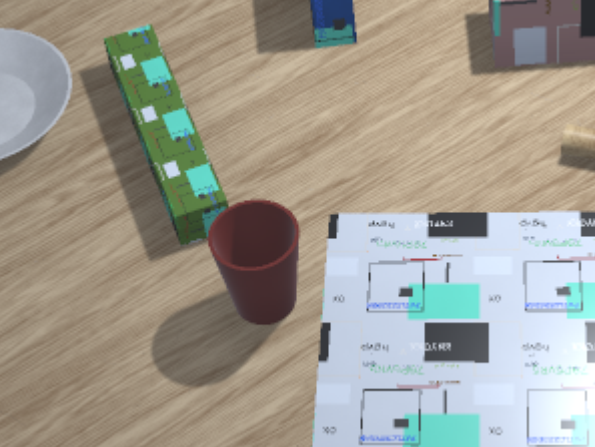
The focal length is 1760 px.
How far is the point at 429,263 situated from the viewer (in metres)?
1.354

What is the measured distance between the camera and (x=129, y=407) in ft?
4.253

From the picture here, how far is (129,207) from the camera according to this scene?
1.422m

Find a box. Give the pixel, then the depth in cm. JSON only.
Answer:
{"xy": [167, 133], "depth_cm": 142.0}

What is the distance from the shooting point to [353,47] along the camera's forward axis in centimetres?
151.5

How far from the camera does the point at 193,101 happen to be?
4.895 feet

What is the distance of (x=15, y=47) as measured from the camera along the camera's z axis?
5.031 ft

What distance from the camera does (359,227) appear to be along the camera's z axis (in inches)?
54.50

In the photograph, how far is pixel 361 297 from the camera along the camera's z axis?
4.396 feet
